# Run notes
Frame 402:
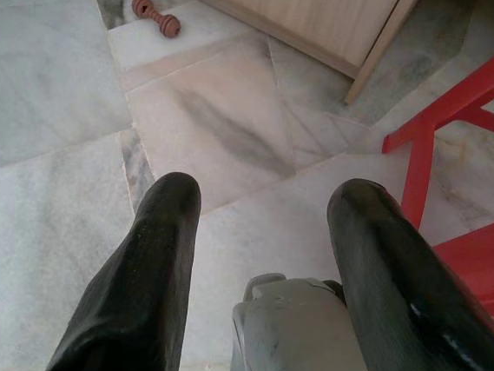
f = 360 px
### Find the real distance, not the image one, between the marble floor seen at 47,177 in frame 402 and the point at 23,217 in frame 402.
Roughly 7.4 cm in a straight line.

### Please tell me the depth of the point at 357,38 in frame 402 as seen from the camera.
The point at 357,38 in frame 402 sits about 54.2 cm away.

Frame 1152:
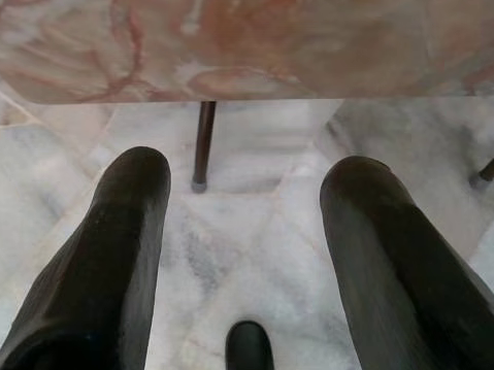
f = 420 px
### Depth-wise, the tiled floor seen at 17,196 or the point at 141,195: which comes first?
Going with the point at 141,195.

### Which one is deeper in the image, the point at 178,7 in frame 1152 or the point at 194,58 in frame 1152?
The point at 194,58 in frame 1152 is deeper.

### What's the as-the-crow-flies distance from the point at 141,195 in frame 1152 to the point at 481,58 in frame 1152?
43.9 cm

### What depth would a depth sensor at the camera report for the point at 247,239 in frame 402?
The point at 247,239 in frame 402 sits about 56.4 cm away.

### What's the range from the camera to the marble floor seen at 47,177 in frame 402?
About 58.3 cm.

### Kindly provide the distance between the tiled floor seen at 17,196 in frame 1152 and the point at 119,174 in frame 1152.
About 69.7 cm apart.

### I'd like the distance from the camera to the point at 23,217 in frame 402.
Estimated at 55.5 cm.

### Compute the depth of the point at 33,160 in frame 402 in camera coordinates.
It's about 59.2 cm away.

